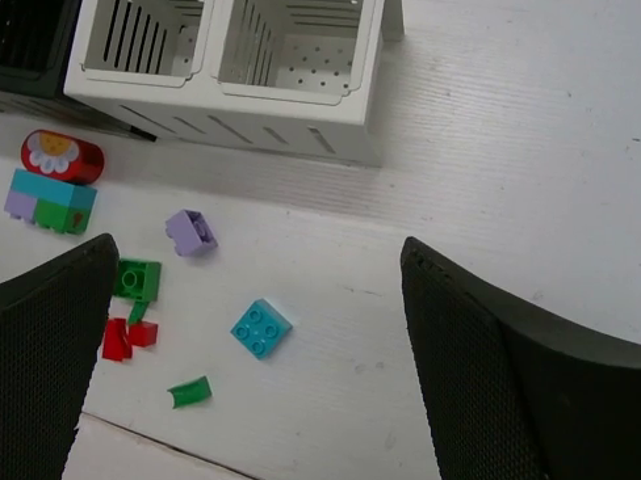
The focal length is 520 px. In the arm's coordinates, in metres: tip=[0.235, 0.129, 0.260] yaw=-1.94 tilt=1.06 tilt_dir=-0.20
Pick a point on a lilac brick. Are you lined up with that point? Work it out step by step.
Lilac brick: at (189, 231)
Where the gripper would land if lowered vertically: (363, 259)
Error right in the image ≈ -0.128 m
Error up in the image ≈ 0.019 m
Image right, in the arm's axes = (cos(yaw), sin(yaw)) = (cos(-1.94), sin(-1.94)) = (-0.361, -0.933)
Image up, in the arm's axes = (-sin(yaw), cos(yaw)) = (0.933, -0.361)
Move = error right * image right + error up * image up = -0.128 * (-0.361, -0.933) + 0.019 * (0.933, -0.361) = (0.064, 0.113) m
Goal = tip + move = (0.235, 0.129) + (0.064, 0.113) = (0.299, 0.242) m
Length of the move = sqrt(0.064^2 + 0.113^2) = 0.130 m
Lined up (within 0.02 m)? 0.130 >= 0.02, so no
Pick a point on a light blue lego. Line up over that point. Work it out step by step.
Light blue lego: at (262, 327)
Where the gripper would land if lowered vertically: (363, 259)
Error right in the image ≈ -0.074 m
Error up in the image ≈ -0.051 m
Image right, in the arm's axes = (cos(yaw), sin(yaw)) = (cos(-1.94), sin(-1.94)) = (-0.361, -0.933)
Image up, in the arm's axes = (-sin(yaw), cos(yaw)) = (0.933, -0.361)
Move = error right * image right + error up * image up = -0.074 * (-0.361, -0.933) + (-0.051) * (0.933, -0.361) = (-0.021, 0.087) m
Goal = tip + move = (0.235, 0.129) + (-0.021, 0.087) = (0.214, 0.216) m
Length of the move = sqrt((-0.021)^2 + 0.087^2) = 0.089 m
Lined up before moving (within 0.02 m)? 0.089 >= 0.02, so no
